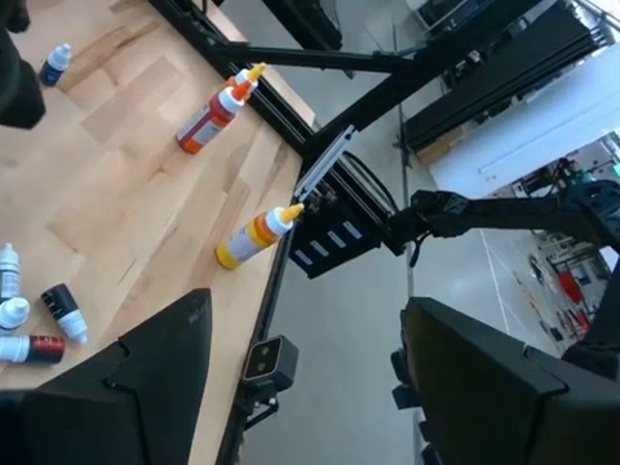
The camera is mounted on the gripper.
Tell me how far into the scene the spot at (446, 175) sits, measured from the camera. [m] Around 4.031 m.
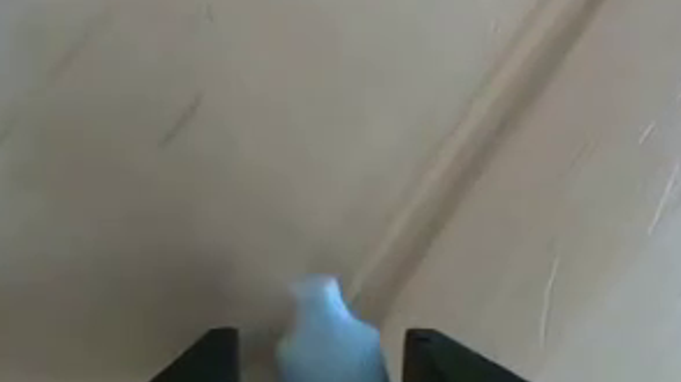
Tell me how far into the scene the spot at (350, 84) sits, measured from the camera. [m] Around 0.113 m.
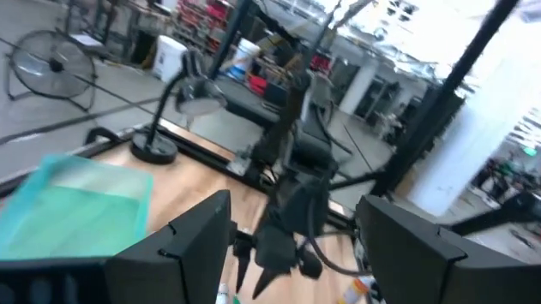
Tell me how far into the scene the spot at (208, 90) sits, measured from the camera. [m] Around 0.647 m.
